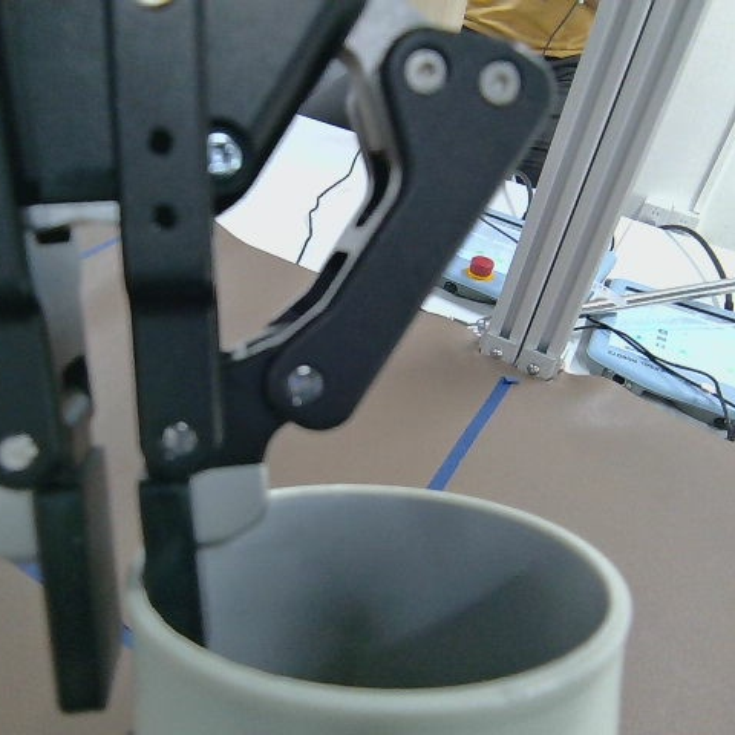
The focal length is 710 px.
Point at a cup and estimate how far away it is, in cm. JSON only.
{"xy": [372, 611], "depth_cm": 16.0}
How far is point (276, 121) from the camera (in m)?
0.094
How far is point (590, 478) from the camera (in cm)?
50.8
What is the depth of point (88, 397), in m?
0.110
